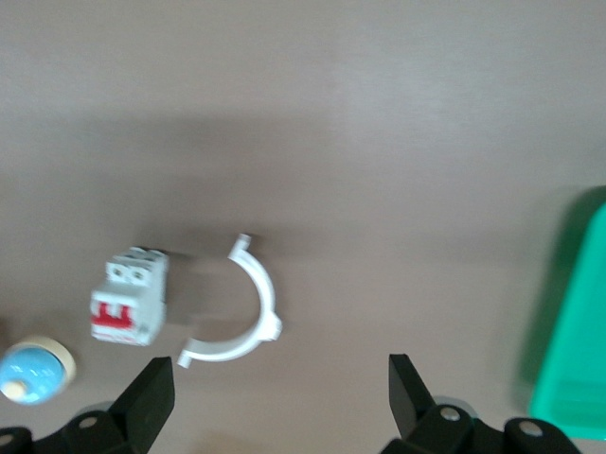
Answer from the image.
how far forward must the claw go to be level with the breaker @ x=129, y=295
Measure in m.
Still 0.137 metres.
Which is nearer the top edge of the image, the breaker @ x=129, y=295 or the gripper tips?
The breaker @ x=129, y=295 is closer to the top edge than the gripper tips.
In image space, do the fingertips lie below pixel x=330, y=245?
Yes.
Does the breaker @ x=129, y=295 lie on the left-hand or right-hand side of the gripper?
Easy: left.
